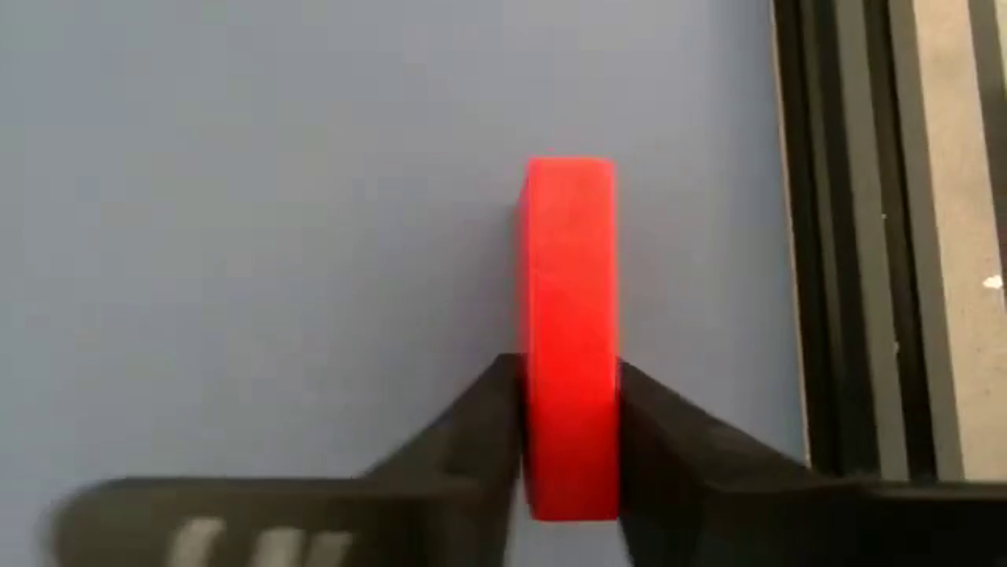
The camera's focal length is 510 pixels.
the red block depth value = 8.3 centimetres
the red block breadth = 1.5 centimetres
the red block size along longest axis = 5.8 centimetres
